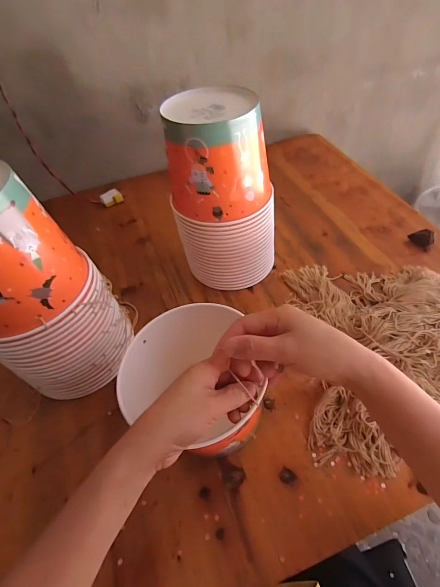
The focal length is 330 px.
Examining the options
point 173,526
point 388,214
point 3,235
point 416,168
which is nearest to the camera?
point 3,235

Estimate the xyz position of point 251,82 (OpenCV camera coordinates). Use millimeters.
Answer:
(81, -505, 793)

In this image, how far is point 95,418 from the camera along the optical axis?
0.475m

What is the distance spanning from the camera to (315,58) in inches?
32.17

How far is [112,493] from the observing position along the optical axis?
252 millimetres

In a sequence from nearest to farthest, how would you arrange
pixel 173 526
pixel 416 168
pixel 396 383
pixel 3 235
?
pixel 396 383 → pixel 3 235 → pixel 173 526 → pixel 416 168

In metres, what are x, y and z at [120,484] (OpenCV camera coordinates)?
(-0.075, 0.147, 0.254)

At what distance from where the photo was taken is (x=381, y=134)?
0.978m

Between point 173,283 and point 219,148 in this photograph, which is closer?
point 219,148

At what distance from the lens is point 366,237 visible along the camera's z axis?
0.626 meters

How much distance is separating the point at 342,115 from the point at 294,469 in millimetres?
937

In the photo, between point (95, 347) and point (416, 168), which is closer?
point (95, 347)

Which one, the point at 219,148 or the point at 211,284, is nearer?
the point at 219,148

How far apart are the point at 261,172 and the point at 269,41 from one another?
0.494 metres

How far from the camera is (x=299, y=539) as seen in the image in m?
0.348

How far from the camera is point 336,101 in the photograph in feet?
2.941

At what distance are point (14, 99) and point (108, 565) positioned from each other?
78.0cm

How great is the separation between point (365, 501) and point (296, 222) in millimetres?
512

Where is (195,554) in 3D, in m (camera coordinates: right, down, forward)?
(-0.026, 0.290, 0.358)

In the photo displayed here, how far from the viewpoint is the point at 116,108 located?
75.4 cm

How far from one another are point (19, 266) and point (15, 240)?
0.083ft

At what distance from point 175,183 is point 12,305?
10.24 inches

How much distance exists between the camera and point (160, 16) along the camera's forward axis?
0.674m
